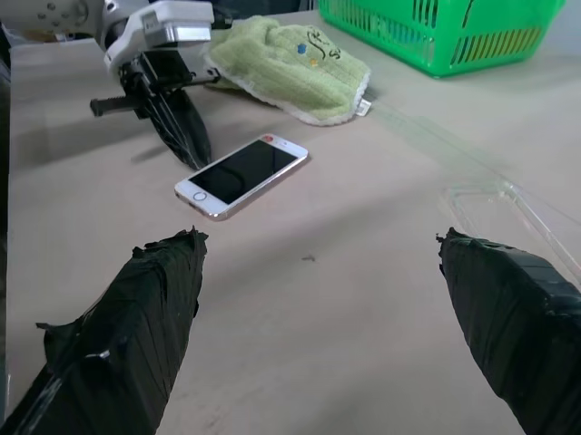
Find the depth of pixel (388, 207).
about 0.274 m
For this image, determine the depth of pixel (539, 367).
about 0.062 m
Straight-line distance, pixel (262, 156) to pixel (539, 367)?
about 0.281 m
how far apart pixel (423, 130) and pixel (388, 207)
about 0.134 m
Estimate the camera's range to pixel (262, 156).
about 0.322 m
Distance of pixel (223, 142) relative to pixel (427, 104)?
about 0.235 m
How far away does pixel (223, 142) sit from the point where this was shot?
about 0.344 m
